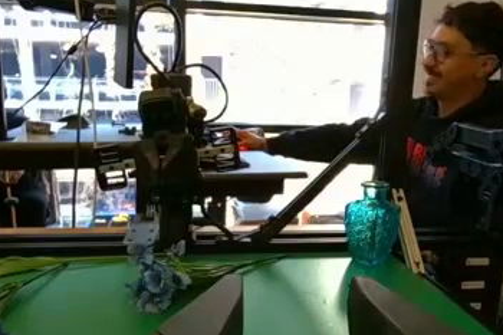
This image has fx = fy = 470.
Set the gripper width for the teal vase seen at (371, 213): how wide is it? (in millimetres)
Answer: 86 millimetres
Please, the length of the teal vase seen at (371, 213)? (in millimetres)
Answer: 138 millimetres
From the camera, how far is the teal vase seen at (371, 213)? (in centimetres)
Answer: 74.5 centimetres
